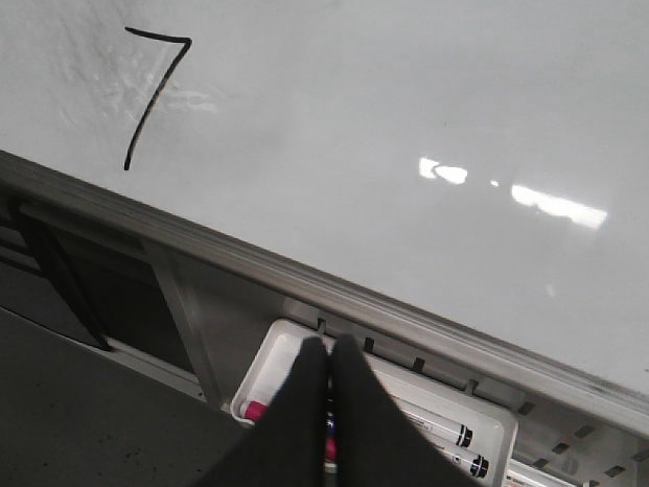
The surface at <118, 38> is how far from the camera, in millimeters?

I'd say 287 millimeters.

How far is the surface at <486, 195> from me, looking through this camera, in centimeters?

Around 24.1 centimeters.

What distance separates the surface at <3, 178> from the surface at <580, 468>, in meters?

Best guess: 0.461 meters.

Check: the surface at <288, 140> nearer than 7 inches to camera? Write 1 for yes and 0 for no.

0

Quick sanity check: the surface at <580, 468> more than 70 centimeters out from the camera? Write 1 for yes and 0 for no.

0

